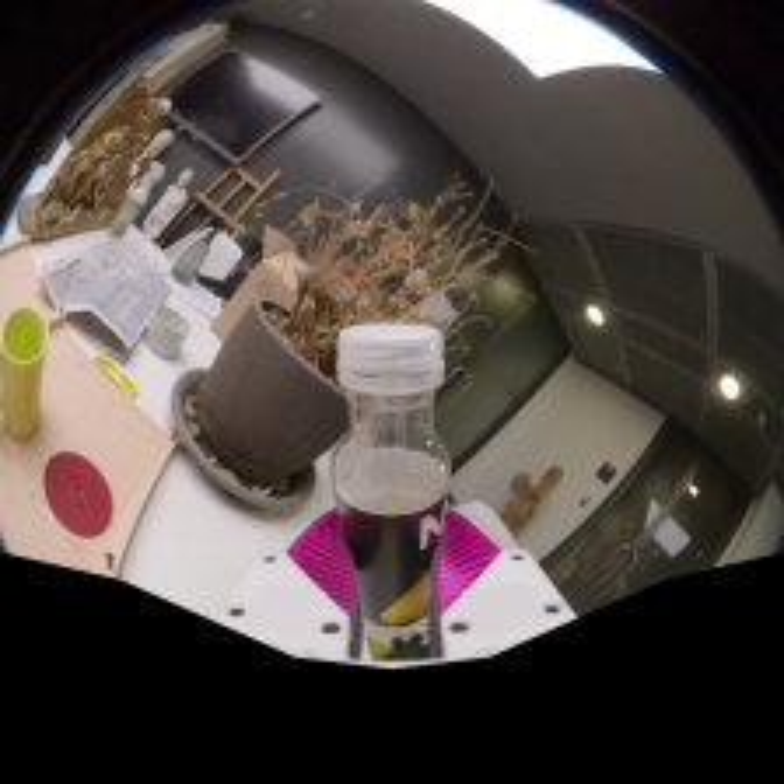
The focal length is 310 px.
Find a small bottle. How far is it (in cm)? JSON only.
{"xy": [390, 470], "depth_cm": 9.8}
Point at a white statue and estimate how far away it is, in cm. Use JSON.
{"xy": [176, 194], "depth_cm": 135.6}
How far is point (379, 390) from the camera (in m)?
0.091
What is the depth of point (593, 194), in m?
1.364
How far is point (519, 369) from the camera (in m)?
3.503
